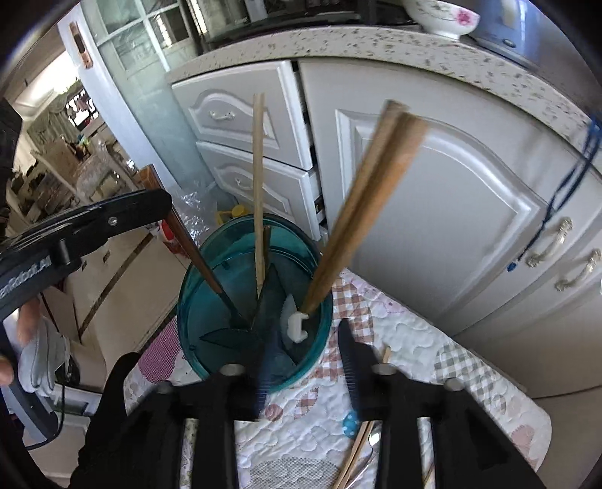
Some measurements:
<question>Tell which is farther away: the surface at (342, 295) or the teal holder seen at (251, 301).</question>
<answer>The surface at (342, 295).</answer>
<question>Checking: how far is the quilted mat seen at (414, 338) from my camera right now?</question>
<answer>23.5 cm.</answer>
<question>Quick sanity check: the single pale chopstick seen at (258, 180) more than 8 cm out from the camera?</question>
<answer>Yes.</answer>
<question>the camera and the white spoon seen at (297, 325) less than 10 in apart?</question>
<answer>Yes.</answer>
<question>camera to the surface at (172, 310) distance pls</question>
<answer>92.6 cm.</answer>
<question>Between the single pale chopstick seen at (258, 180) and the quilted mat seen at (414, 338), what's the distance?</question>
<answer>22.8 cm.</answer>
